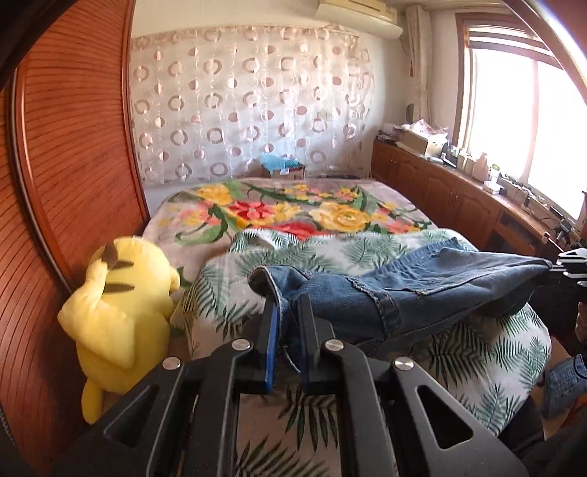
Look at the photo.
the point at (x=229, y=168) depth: 1.91 m
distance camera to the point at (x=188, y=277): 0.64 m
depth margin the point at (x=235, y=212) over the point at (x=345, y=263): 0.66 m
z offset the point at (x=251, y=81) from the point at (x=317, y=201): 0.27 m
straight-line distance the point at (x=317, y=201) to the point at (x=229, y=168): 1.06 m
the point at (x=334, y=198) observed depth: 1.28 m
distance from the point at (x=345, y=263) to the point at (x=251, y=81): 1.85 m
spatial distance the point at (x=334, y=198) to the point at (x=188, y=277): 0.94 m
